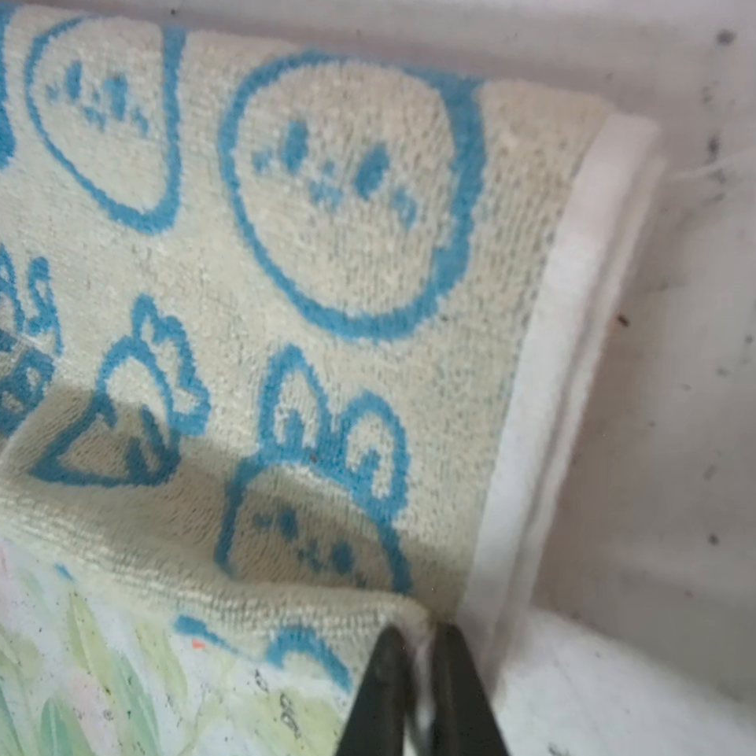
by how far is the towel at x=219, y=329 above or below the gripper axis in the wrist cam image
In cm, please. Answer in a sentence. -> The up/down move of the end effector in its own frame that lines it up with the towel is 4.3 cm up.
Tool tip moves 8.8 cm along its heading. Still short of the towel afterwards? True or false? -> False
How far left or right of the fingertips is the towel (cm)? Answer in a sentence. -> The left/right gap between the gripper fingers and the towel measures 3.9 cm to the left.
